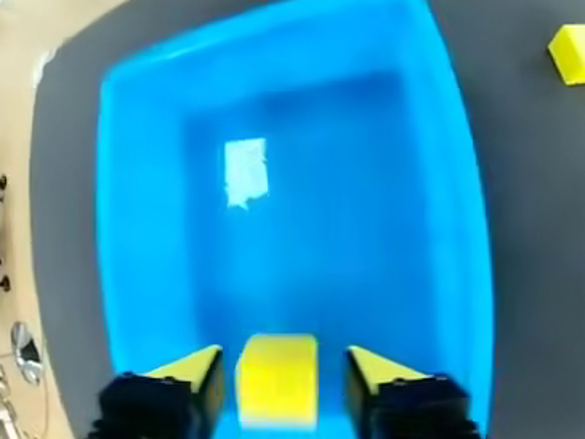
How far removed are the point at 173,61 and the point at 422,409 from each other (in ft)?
0.58

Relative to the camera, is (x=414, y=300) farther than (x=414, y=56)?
Yes

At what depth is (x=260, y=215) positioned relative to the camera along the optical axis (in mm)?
198

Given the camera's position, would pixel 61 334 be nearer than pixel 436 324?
No

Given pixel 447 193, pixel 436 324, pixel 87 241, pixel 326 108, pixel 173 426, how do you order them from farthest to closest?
pixel 87 241 → pixel 326 108 → pixel 436 324 → pixel 447 193 → pixel 173 426

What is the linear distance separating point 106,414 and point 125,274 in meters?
0.10

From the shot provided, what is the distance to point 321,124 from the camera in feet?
0.63

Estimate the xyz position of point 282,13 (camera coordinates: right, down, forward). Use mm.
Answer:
(-4, -93, 132)

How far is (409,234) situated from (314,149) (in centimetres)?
7.2

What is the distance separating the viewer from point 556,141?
0.16m

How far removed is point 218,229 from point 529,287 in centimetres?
19.1

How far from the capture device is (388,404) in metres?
0.07

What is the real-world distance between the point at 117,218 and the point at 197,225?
6.1cm

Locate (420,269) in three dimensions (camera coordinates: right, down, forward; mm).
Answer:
(70, 27, 173)

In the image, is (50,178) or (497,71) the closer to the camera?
(497,71)

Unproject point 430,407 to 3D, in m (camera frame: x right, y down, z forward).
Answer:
(0.035, 0.048, 0.071)

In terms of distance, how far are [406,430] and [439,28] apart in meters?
0.22

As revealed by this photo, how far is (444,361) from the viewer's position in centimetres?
16.1

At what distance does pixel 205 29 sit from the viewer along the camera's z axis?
14.0 centimetres

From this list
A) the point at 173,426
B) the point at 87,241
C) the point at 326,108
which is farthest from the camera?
the point at 87,241

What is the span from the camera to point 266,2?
21.1cm

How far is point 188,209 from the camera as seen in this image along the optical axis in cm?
21.0

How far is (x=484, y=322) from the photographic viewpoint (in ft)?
0.35
